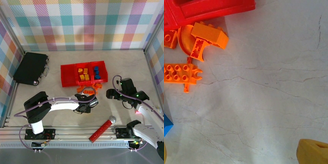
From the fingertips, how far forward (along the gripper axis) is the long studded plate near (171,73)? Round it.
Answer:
Roughly 17 cm
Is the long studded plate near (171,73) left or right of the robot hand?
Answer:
Left
